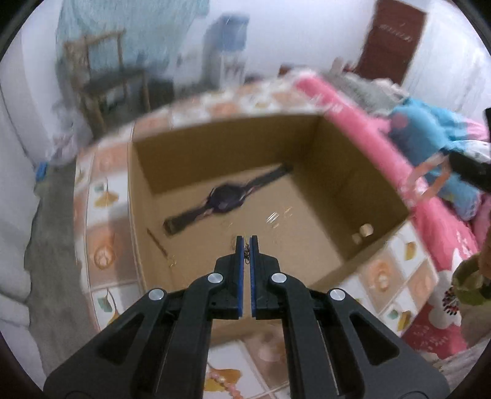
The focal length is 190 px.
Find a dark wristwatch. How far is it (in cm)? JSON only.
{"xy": [226, 197], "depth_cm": 27.6}
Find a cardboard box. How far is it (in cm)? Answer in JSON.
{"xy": [334, 191], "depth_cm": 31.6}
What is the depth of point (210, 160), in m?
0.274
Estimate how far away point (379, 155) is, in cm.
41.4
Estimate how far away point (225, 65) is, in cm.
135.3
